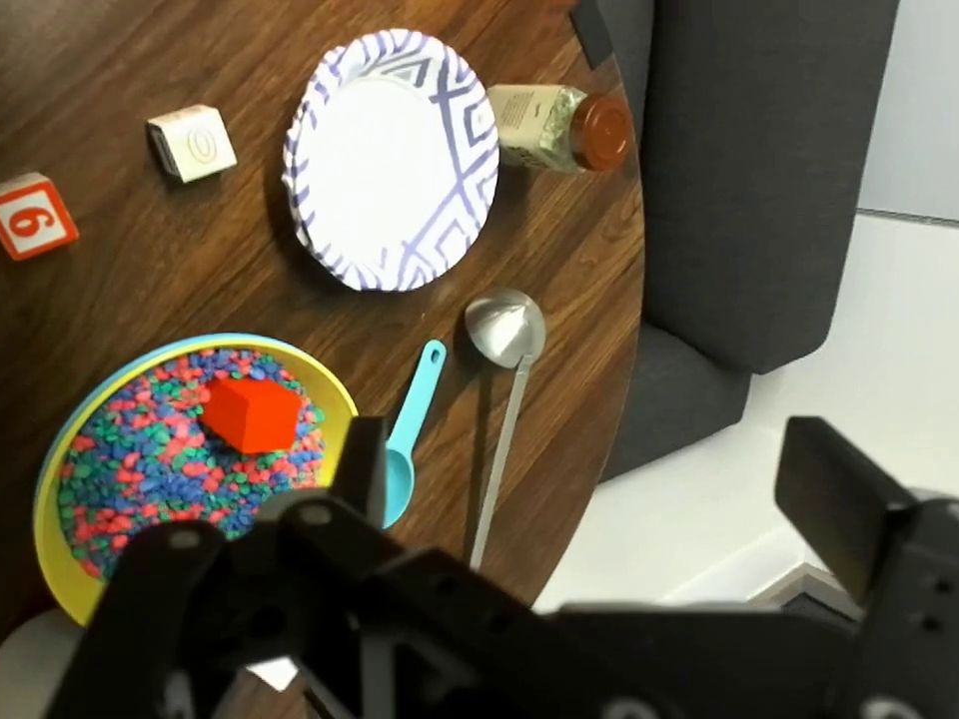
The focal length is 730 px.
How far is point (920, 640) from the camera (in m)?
0.081
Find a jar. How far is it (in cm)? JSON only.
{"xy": [541, 125], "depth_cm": 45.0}
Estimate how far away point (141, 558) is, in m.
0.102
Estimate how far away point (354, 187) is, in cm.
45.5
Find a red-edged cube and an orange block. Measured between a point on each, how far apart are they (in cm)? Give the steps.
Red-edged cube: pixel (28, 217), depth ≈ 33.6 cm
Orange block: pixel (253, 414), depth ≈ 36.5 cm
Difference across the image ≈ 13.3 cm
Depth difference = 36.5 - 33.6 = 2.9 cm
Distance = √(difference across the image² + depth difference²) = √(13.3² + 2.9²) = 13.6 cm
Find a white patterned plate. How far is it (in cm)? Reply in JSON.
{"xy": [388, 180], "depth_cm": 46.9}
